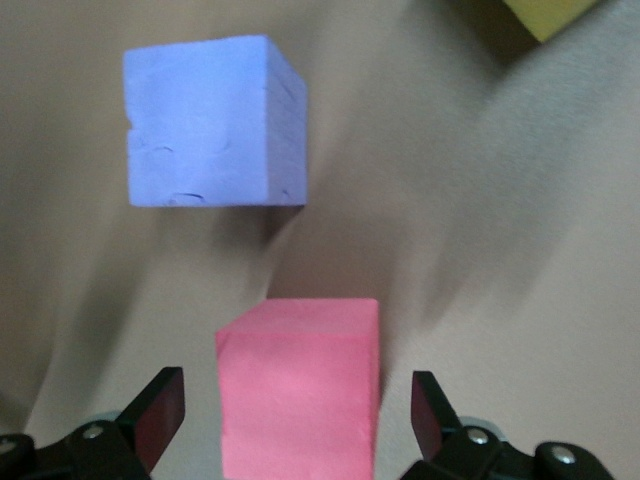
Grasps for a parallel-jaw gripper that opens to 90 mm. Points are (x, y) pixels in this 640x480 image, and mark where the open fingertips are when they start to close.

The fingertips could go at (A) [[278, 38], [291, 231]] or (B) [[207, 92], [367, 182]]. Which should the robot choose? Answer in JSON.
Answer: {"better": "A", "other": "finger_hits_object"}

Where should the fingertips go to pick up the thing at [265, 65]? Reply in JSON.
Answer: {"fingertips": [[262, 233], [277, 38]]}

